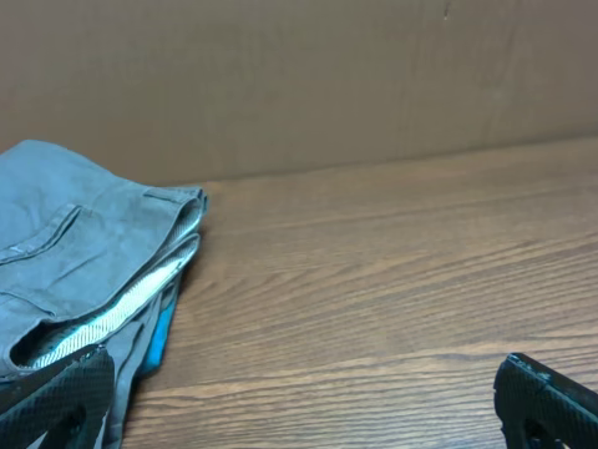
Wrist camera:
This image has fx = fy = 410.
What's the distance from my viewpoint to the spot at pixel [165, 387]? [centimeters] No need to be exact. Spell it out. thirty centimetres
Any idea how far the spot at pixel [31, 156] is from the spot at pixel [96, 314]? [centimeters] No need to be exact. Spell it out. twenty-three centimetres
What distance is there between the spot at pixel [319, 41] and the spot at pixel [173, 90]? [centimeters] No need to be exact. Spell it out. twenty centimetres
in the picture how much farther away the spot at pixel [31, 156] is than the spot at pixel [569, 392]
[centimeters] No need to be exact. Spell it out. thirty-five centimetres
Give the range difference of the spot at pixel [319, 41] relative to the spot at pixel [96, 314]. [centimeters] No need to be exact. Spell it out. twenty-two centimetres
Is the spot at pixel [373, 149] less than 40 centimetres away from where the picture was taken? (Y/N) N
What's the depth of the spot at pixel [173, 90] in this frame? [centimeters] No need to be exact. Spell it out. fifty-four centimetres
